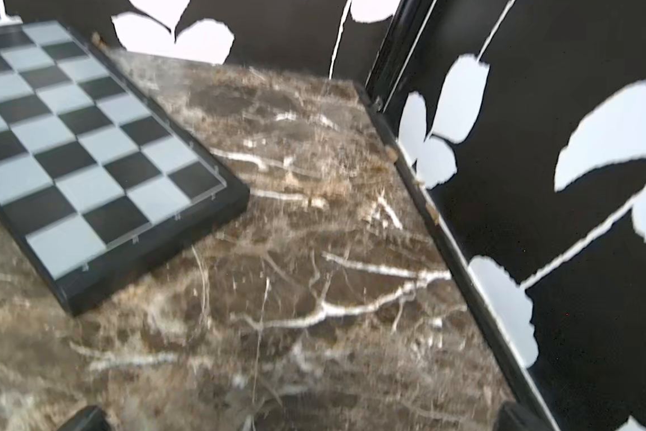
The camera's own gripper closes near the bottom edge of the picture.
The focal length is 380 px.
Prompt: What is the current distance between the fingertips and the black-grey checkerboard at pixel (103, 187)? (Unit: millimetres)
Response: 223 mm.

